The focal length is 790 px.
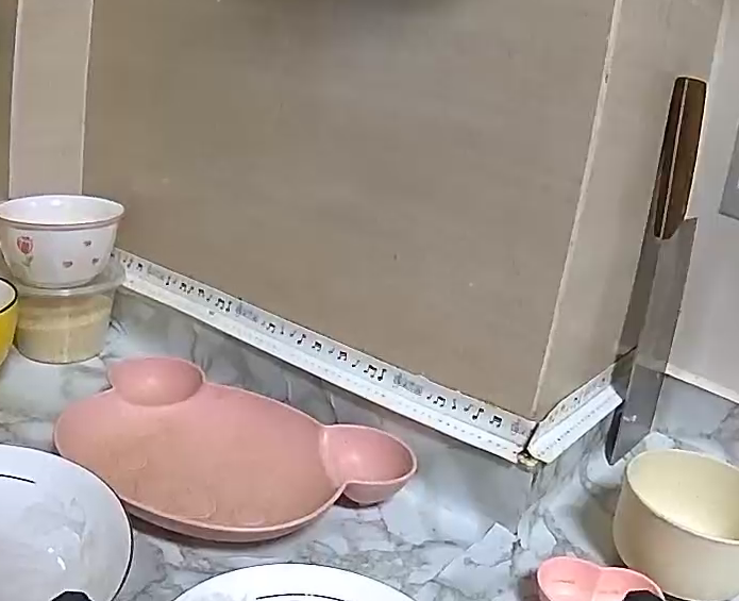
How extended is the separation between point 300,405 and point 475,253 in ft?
0.606

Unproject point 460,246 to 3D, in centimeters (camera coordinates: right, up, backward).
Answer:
(5.8, 3.5, -50.5)

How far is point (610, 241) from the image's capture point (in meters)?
0.515

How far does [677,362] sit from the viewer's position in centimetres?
67.4

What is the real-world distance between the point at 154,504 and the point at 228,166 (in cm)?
27.0

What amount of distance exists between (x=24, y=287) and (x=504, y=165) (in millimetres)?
397

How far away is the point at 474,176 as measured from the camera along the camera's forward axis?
0.487 m

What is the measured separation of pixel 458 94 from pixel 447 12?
0.053 m

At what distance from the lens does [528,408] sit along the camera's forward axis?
497 mm

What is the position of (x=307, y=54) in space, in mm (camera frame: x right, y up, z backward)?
(-43, 174, -545)

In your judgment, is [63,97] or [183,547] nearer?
[183,547]

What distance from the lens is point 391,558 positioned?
1.525 ft

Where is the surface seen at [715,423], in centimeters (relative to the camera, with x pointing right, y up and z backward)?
(30.4, -10.1, -65.1)

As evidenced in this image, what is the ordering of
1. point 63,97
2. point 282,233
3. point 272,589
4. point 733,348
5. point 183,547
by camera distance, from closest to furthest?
1. point 272,589
2. point 183,547
3. point 282,233
4. point 733,348
5. point 63,97

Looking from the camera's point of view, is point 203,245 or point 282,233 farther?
point 203,245

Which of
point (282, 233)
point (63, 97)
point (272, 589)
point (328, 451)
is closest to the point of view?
point (272, 589)

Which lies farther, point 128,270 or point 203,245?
point 128,270

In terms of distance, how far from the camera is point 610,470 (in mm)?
604

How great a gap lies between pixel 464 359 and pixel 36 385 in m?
0.346

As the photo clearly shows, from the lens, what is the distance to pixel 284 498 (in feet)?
1.640

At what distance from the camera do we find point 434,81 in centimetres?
49.1

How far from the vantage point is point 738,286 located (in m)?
0.630

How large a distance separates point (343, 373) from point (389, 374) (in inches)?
1.38
